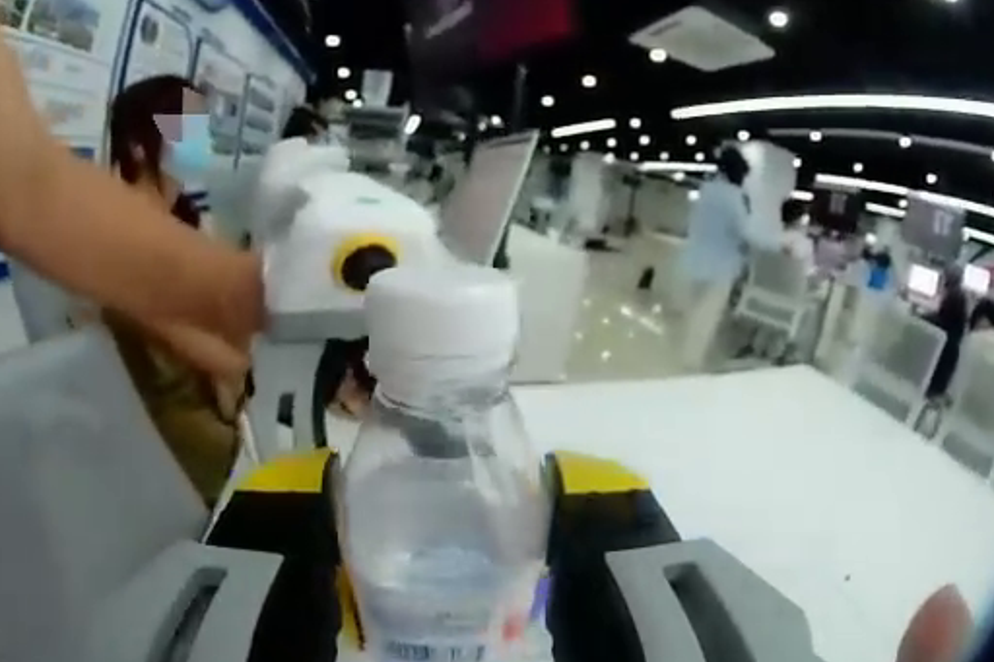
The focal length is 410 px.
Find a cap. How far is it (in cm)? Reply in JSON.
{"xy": [441, 332], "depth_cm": 7.9}
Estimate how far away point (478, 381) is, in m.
0.08
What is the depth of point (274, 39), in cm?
332.3
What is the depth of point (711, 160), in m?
4.21
